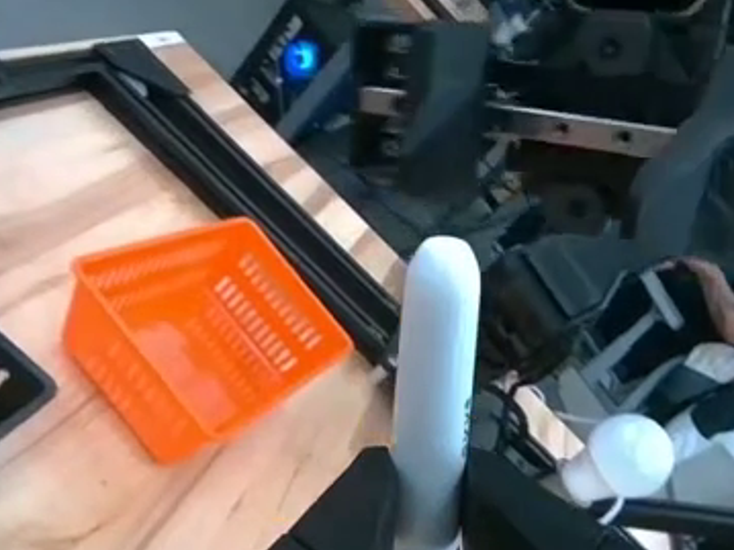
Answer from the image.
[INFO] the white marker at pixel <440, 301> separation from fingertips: 3.5 centimeters
